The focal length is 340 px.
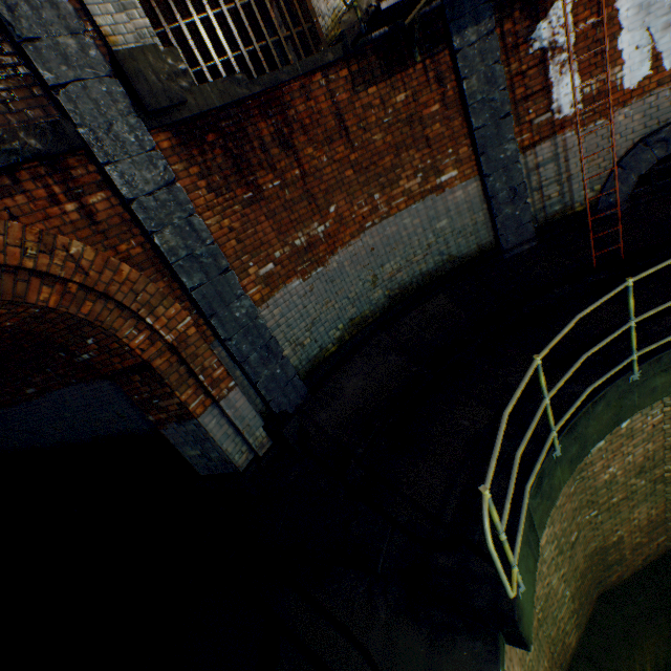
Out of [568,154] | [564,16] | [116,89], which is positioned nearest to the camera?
[116,89]

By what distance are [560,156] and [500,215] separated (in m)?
1.40

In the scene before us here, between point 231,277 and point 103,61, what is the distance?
101 inches

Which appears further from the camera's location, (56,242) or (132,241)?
(132,241)

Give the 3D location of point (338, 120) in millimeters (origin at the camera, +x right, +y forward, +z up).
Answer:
(41, 5293, 3399)

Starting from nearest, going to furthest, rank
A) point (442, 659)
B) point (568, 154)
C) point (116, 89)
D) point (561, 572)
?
point (442, 659)
point (116, 89)
point (561, 572)
point (568, 154)

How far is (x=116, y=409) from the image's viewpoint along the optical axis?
20.4ft

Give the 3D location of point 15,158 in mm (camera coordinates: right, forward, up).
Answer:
(-2961, 3102, 1633)

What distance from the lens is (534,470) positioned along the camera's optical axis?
10.5ft

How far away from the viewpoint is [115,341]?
3844 millimetres

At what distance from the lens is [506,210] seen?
631cm

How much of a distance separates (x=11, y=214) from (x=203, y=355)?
228 centimetres

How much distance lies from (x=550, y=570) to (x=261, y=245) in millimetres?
6240

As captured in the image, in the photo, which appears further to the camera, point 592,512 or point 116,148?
point 592,512

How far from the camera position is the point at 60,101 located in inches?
130

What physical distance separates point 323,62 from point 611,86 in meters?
4.78

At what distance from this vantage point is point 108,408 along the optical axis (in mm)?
6273

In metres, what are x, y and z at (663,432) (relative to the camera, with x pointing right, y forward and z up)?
(4.88, 5.00, -1.45)

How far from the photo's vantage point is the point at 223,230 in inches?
184

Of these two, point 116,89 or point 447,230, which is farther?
point 447,230

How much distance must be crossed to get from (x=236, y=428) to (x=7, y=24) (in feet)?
15.6

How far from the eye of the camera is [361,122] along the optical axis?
5438 mm

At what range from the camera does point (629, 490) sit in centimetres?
530
